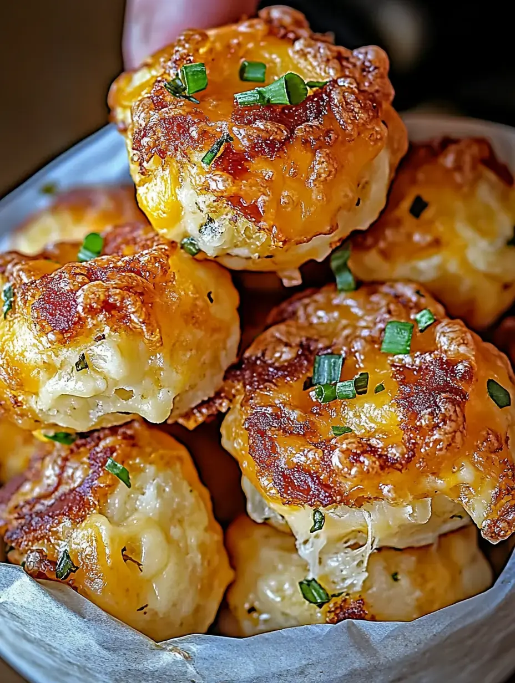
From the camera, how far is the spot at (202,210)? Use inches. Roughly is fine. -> 7
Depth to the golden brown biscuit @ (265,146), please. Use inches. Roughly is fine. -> 7
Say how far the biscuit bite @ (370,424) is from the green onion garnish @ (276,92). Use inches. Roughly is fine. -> 2
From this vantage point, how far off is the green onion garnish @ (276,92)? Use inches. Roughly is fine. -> 7
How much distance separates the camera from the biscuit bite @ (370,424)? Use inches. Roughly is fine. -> 7
